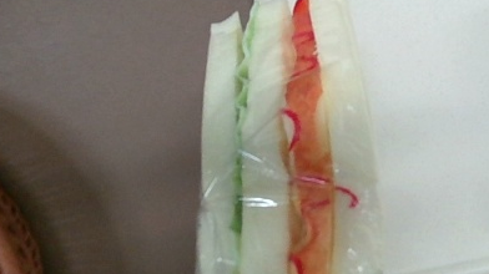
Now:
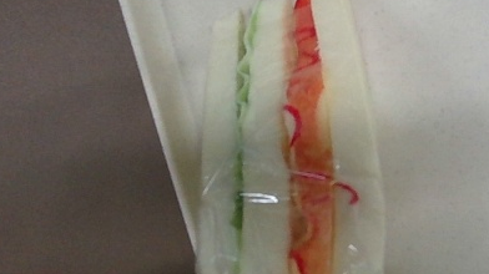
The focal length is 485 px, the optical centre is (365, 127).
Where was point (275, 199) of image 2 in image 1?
moved
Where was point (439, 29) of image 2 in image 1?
[440, 36]
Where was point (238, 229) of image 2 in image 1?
moved
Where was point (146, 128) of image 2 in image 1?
hidden
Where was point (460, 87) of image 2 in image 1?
[453, 69]
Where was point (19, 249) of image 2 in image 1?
[187, 172]
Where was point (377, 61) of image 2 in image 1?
[405, 54]
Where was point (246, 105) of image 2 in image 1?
moved
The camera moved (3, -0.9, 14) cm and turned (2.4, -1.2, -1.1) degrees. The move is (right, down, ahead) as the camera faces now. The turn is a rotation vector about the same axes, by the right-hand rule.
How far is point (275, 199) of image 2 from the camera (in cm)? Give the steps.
Same point in image 1: it moved, so can't triangulate
Depth by eye ≈ 12.1 cm
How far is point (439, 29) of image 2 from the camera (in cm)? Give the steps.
Same point in image 1: (440, 36)
Lens distortion: small
Without the rotation = (440, 36) rotated by (-2.4, 1.2, 1.1) degrees = (451, 58)
Shift in y = 58 - 29 = 29 px
Pixels from centre = 58 - 127 = -69 px
Depth = (focal length · move down - pixels from centre · move ahead) / shift = (485 · (-0.9) - (-69) · 14) / 29 = (-436.5 - (-966)) / 29 = 529.5 / 29 = 18.3 cm
